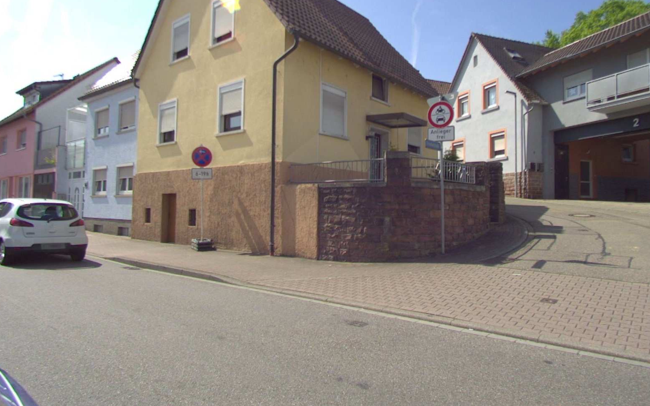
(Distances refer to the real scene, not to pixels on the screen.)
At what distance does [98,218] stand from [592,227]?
12.4 metres

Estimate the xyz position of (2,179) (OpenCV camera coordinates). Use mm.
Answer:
(-20992, -1490, 27886)

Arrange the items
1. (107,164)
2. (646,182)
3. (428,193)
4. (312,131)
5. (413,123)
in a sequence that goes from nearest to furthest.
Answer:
(428,193)
(312,131)
(413,123)
(107,164)
(646,182)

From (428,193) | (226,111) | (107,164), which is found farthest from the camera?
(107,164)

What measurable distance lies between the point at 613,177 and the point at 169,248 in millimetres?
22030

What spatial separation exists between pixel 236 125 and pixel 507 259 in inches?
326

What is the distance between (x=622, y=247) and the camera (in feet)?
27.7

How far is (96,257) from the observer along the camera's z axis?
9.66 metres

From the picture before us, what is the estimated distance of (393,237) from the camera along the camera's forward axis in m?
8.70

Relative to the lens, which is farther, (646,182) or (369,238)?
(646,182)

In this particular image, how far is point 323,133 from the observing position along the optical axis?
11590mm

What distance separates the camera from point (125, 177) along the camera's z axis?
1727 cm

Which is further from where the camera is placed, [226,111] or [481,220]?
[226,111]

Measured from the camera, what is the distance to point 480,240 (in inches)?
396

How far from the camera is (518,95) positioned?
2055 cm

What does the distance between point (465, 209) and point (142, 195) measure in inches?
454

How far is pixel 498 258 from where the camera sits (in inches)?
332

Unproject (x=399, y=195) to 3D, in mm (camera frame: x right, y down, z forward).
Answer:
(1566, -157, 8703)

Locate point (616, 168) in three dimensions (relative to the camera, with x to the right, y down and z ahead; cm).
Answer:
(1578, -182, 2181)

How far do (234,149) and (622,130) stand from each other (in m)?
15.8

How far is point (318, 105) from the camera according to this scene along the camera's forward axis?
11.5 m

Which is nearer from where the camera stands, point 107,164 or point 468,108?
point 107,164

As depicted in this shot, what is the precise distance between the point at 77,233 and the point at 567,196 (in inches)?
812
